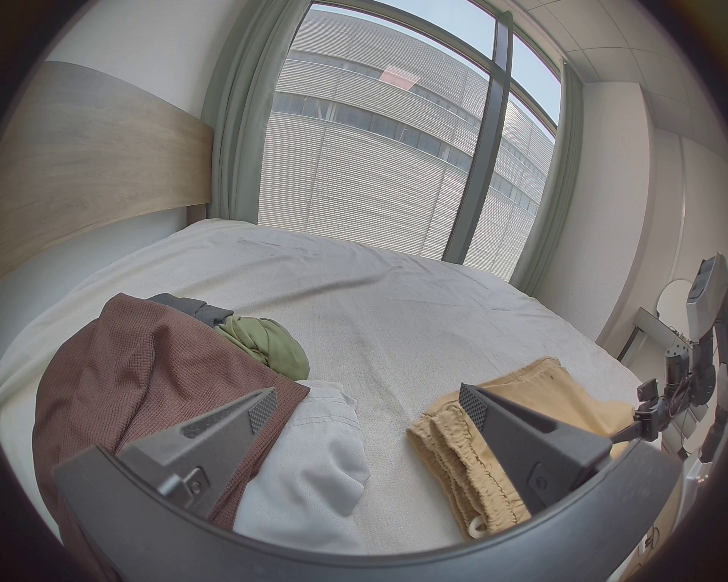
the spot at pixel [273, 298] ↔ the spot at pixel [308, 440] distance (centimeters) ... 27.7
distance camera to the spot at pixel [386, 238] (centimeters) ... 123.8
est. distance the spot at pixel [409, 269] to the spot at pixel [386, 238] (centimeters) ... 51.5
deeper of the spot at pixel [464, 334] and the spot at pixel [216, 230] ... spot at pixel [216, 230]
the spot at pixel [308, 440] depth from viewpoint (centimeters) ... 12.3
larger camera distance the spot at pixel [438, 224] or the spot at pixel [273, 298] ... spot at pixel [438, 224]
